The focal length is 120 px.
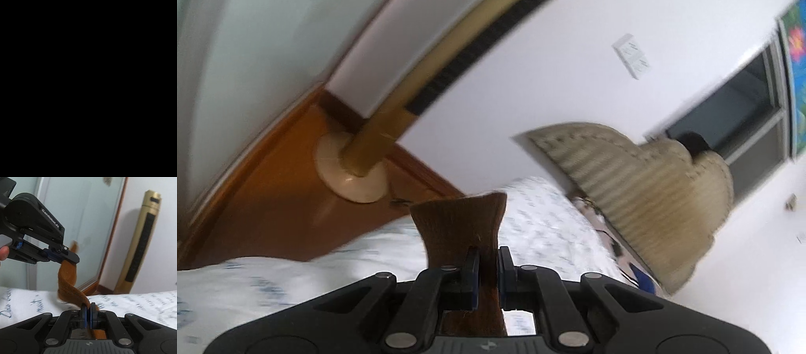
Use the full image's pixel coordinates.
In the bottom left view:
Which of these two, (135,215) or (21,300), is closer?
(21,300)

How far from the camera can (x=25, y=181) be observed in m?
0.329

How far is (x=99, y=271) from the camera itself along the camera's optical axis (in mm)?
1210

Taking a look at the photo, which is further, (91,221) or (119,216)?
(119,216)

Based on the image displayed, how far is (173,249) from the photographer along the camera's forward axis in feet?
2.818

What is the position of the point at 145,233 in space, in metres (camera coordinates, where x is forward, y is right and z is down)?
(0.752, 0.378, -0.221)

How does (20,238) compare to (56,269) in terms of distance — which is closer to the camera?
(20,238)

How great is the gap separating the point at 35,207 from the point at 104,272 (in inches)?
45.66

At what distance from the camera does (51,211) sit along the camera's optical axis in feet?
1.569

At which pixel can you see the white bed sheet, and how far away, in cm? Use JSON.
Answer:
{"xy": [165, 311], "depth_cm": 33.9}

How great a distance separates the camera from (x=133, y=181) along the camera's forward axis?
89.2cm

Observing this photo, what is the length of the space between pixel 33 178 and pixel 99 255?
32.57 inches

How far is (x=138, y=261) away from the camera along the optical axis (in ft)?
2.724

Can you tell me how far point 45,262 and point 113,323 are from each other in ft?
1.786

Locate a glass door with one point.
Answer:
[73, 223]

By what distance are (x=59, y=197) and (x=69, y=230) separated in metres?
0.197

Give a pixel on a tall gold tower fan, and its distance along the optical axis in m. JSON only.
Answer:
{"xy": [140, 248], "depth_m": 0.792}

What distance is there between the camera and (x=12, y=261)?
0.412m

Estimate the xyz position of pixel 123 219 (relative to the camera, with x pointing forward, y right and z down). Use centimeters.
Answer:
(103.3, 30.7, -41.9)

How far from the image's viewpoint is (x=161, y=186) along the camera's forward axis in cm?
77.6

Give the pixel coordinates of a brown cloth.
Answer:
(70, 286)
